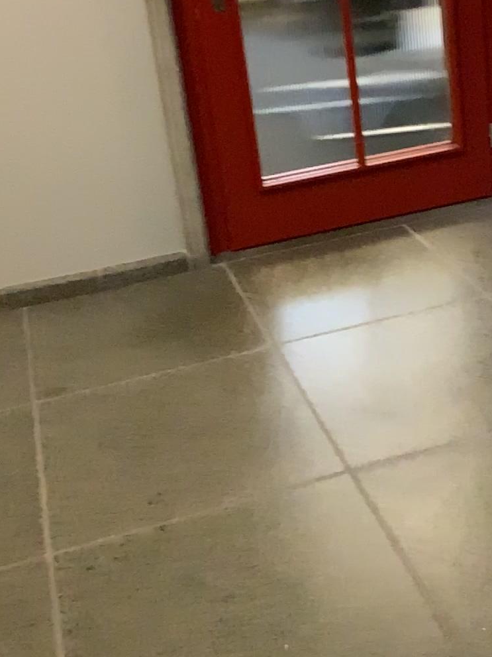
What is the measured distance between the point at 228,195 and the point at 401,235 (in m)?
0.63

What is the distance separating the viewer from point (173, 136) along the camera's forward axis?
3.49 meters

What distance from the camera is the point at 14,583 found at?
227cm

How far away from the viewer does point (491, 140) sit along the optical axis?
3835mm

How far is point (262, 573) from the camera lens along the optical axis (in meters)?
2.18

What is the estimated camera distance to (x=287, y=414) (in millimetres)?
2732

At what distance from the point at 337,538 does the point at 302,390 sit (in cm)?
65

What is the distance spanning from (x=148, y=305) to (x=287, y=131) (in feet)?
2.59

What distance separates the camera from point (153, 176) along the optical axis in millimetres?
3554

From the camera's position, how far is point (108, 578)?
2232 millimetres

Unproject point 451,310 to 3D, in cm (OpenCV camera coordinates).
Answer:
(61, -5, 311)

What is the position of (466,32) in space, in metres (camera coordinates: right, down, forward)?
(0.79, -1.06, 3.66)

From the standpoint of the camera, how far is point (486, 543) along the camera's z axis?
7.09 ft

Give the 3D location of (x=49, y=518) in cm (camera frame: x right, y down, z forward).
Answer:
(-43, 41, 245)

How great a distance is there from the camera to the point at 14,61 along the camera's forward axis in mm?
3289
